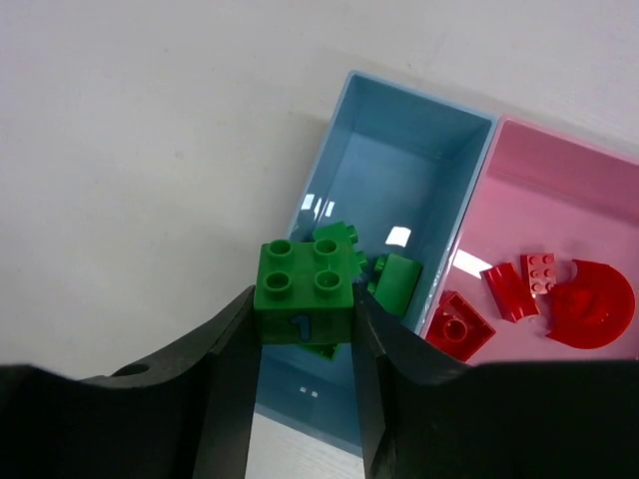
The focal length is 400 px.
**In the picture, if the small red lego at (x=537, y=266) slid a little to the right, would the sideways gap between the small red lego at (x=537, y=266) and the green lego at (x=303, y=303) widen?**
Yes

**If the small red lego at (x=537, y=266) were stacked directly on top of the green lego at (x=303, y=303), which way would the small red lego at (x=537, y=266) have to shift sideways in the image: left or right?**
Left

**Which half of the photo should I crop off to keep the part of the narrower pink bin at (x=553, y=194), right or left?**
Left

